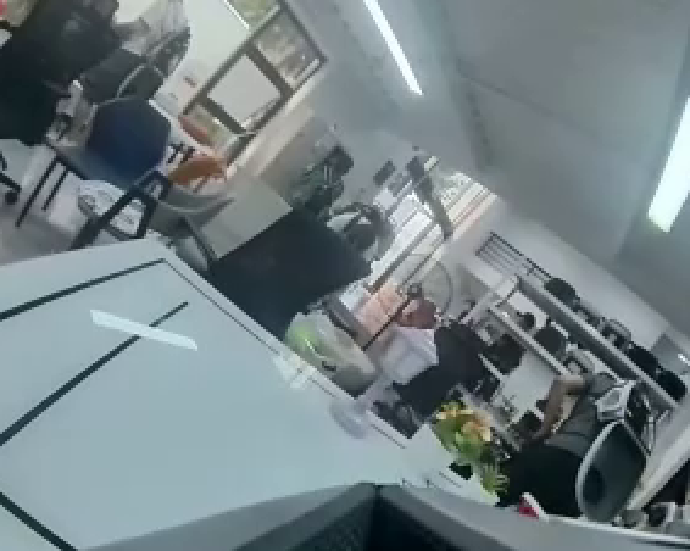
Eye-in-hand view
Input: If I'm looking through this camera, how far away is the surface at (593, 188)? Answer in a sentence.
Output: The range from the camera to the surface at (593, 188) is 2.95 m.
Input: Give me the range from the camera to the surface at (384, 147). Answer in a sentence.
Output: In this image, the depth of the surface at (384, 147) is roughly 5.29 m.
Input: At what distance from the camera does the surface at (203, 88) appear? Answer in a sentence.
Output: The photo places the surface at (203, 88) at a depth of 3.99 m.
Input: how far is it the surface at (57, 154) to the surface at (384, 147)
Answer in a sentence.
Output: In the real scene, the surface at (57, 154) and the surface at (384, 147) are separated by 4.48 m, point to point.
